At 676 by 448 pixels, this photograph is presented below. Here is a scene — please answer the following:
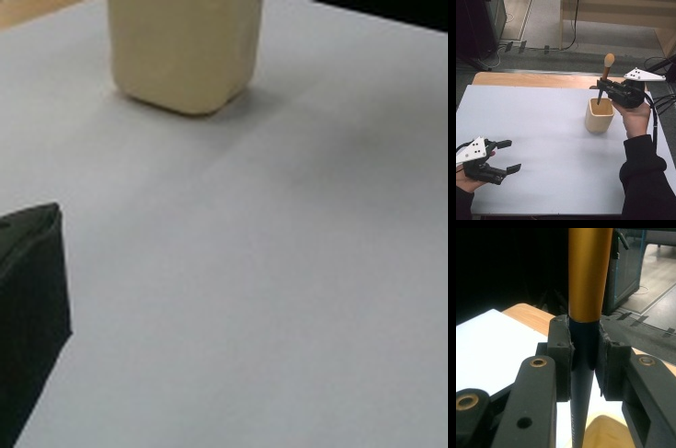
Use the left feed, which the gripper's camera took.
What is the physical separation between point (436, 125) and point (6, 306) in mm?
381

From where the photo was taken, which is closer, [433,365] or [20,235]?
[20,235]

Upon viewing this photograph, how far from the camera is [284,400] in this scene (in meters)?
0.225

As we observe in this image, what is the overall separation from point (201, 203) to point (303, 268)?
6.9 cm

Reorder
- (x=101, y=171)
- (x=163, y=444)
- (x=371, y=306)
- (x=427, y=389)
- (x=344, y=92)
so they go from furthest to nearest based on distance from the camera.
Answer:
(x=344, y=92) > (x=101, y=171) > (x=371, y=306) > (x=427, y=389) > (x=163, y=444)

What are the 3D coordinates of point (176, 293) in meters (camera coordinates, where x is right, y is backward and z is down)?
(-0.021, -0.265, 0.031)

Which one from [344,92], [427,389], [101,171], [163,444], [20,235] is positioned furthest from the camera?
[344,92]

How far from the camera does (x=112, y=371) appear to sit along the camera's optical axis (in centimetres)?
23.0

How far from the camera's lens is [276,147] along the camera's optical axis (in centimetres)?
37.0

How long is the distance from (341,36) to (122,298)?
0.362 meters

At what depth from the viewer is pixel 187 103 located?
380 mm

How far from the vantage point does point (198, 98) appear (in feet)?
1.235

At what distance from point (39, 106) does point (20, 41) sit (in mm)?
111

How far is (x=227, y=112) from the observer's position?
40.0 centimetres

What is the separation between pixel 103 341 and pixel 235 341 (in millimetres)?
55

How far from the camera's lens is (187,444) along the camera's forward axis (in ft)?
0.680

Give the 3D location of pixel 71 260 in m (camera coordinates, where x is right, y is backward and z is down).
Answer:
(-0.072, -0.277, 0.017)

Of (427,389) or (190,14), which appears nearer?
(427,389)

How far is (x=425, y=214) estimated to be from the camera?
1.064 ft

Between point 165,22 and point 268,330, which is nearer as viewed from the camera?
point 268,330

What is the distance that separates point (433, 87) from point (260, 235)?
0.238 metres

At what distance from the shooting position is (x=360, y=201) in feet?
1.086

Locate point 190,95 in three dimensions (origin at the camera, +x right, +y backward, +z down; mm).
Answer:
(-21, -376, -82)
